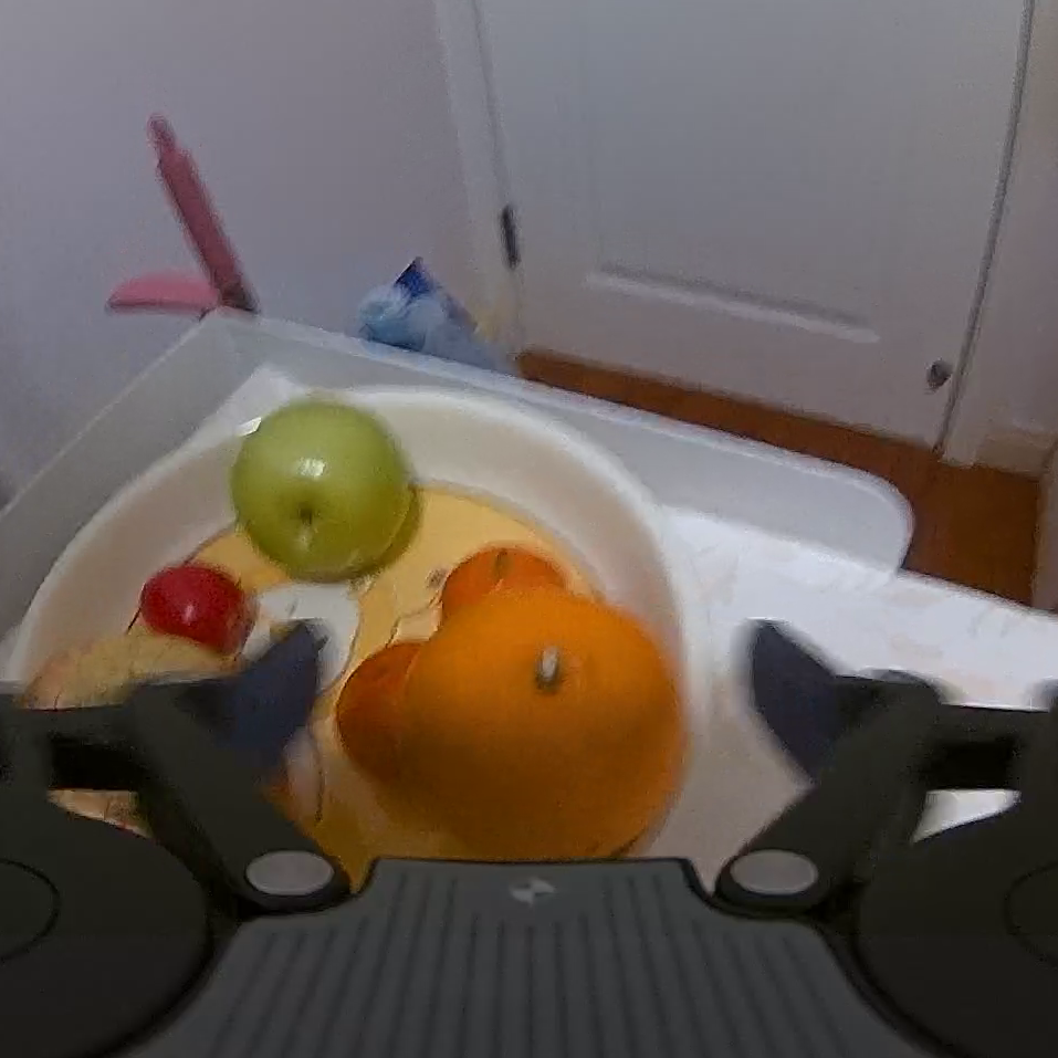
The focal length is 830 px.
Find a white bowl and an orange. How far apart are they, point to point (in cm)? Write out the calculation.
White bowl: at (464, 440), depth ≈ 26.3 cm
Orange: at (545, 739), depth ≈ 14.4 cm
Difference in the image plane ≈ 6.0 cm
Depth difference = 26.3 − 14.4 = 11.9 cm
Straight-line distance = √(difference in the image plane² + depth difference²) = √(6.0² + 11.9²) = 13.3 cm
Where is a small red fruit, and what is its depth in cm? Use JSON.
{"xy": [200, 605], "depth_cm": 22.3}
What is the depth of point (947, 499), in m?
1.185
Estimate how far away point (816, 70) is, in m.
0.926
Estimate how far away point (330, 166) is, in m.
1.013
